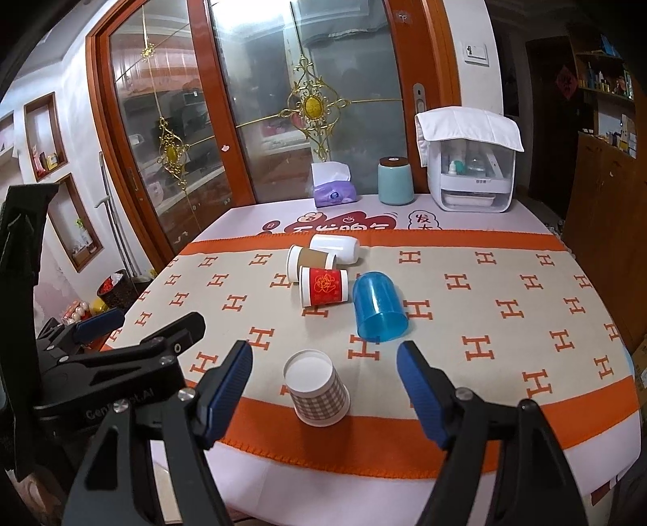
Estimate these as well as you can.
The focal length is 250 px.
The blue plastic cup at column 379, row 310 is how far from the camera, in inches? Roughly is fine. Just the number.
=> 13
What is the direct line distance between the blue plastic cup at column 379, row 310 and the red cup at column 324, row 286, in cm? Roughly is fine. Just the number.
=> 11
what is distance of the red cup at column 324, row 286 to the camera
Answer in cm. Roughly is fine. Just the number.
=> 40
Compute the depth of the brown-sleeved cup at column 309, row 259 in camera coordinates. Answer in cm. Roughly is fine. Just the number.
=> 45
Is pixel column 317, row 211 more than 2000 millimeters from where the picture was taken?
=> No
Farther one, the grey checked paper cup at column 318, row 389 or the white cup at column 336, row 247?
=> white cup
